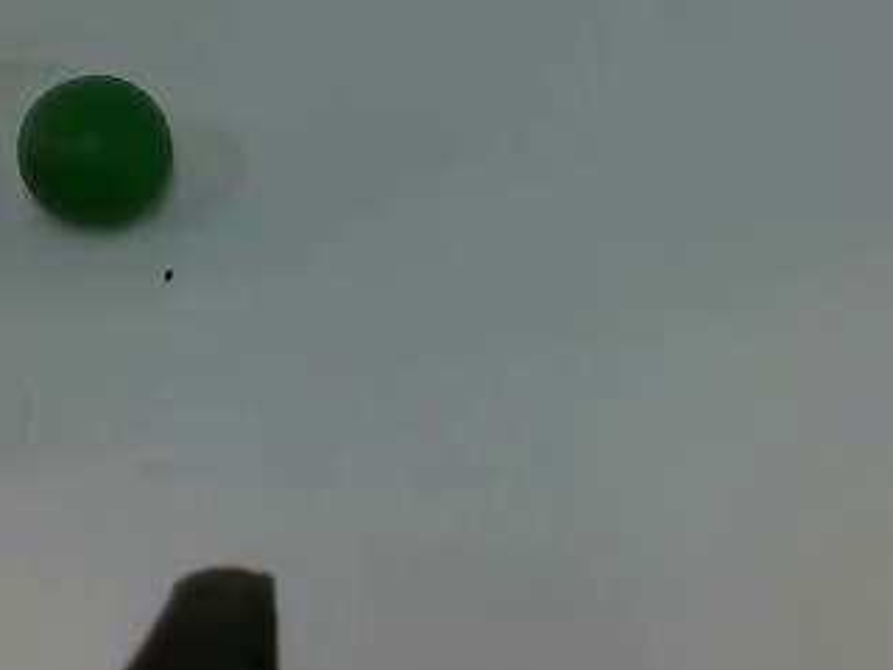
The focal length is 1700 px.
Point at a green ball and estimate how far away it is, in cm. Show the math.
Position in the image: (93, 140)
Opposite edges: (18, 150), (171, 150)
Size in the image = 171 − 18 = 153 px
Physical size ≈ 4.3 cm
Depth = focal length × physical size ÷ size in the image = 1700 × 4.3 ÷ 153 = 47.8 cm
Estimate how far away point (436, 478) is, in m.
0.444
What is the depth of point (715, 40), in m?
0.551
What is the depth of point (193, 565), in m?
0.428
